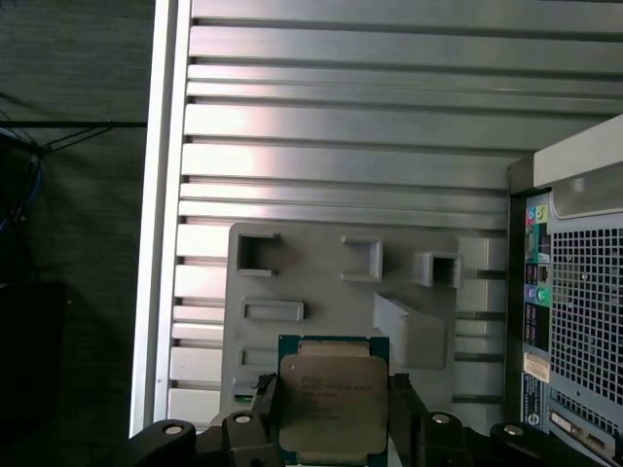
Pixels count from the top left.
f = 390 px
### Is the grey fixture at (321, 277) located more distant from the camera compared to the cpu at (333, 394)?
yes

### How far back from the lens is the point at (615, 207)?
The depth is 0.245 metres.

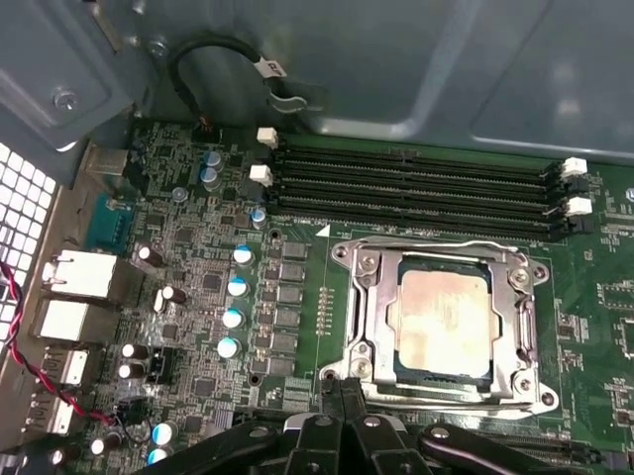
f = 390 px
### How far back from the lens is the point at (572, 224)?
The depth is 0.176 metres.

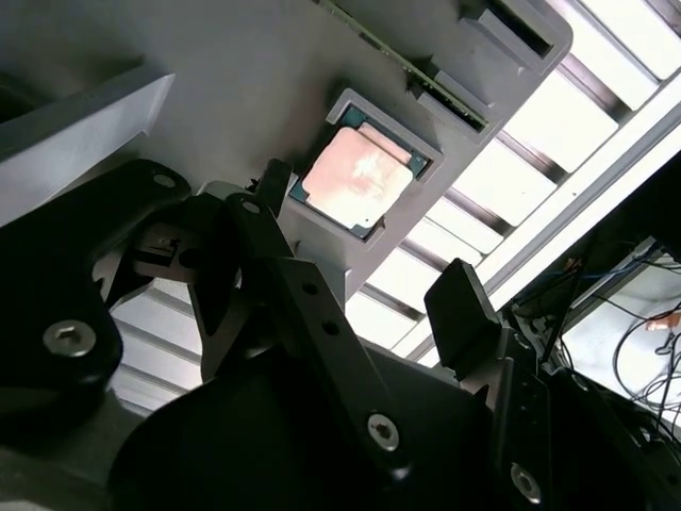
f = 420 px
### How far back from the lens is the cpu at (356, 177)?
The depth is 0.202 metres.

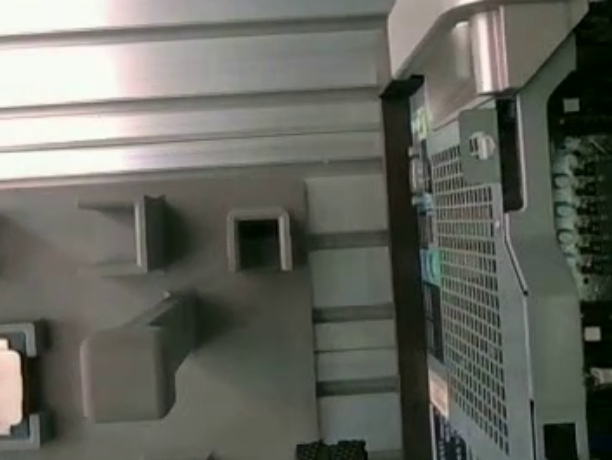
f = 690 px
### How far back from the lens is the point at (253, 414)?
The depth is 0.371 metres.

